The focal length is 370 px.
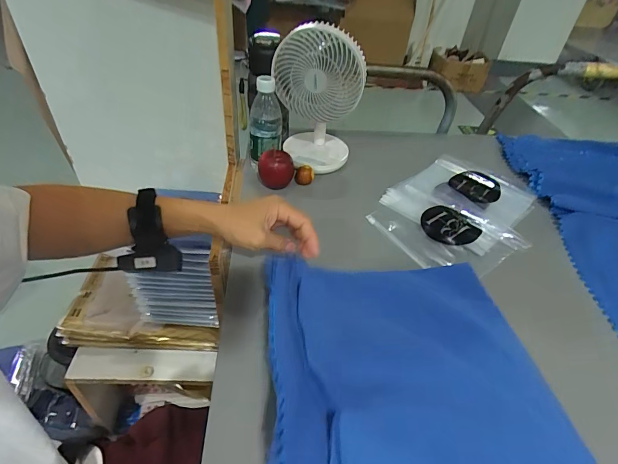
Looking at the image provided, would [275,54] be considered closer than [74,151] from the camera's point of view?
Yes

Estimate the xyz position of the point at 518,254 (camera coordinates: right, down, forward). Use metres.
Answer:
(0.326, 0.036, 0.571)

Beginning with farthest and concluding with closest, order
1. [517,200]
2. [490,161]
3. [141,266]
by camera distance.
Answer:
1. [490,161]
2. [517,200]
3. [141,266]

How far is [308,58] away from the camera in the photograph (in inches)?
23.46

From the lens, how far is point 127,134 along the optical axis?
749 millimetres

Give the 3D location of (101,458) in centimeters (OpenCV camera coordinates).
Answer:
(-24.1, 26.3, 42.6)

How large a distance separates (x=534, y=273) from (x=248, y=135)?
1.856ft

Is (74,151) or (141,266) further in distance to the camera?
(74,151)

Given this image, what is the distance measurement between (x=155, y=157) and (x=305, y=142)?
12.39 inches

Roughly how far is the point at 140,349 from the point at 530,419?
0.750 m

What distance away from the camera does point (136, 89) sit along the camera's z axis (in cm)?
70.0

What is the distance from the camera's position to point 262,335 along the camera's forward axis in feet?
1.503

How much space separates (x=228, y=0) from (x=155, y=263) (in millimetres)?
417

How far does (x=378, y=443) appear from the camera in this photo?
32.7 cm

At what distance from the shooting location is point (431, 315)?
44.8 cm

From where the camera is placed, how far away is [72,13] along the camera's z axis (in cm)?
59.9

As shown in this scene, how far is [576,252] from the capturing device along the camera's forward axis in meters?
0.599

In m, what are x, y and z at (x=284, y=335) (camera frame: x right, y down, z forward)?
(-0.026, 0.109, 0.386)

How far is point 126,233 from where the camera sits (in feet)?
1.425

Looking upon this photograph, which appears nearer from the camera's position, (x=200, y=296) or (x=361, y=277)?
(x=361, y=277)

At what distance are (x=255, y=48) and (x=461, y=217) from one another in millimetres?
467

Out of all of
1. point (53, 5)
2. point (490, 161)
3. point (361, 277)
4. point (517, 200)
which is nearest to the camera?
point (361, 277)

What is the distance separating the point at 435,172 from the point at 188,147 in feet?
1.676
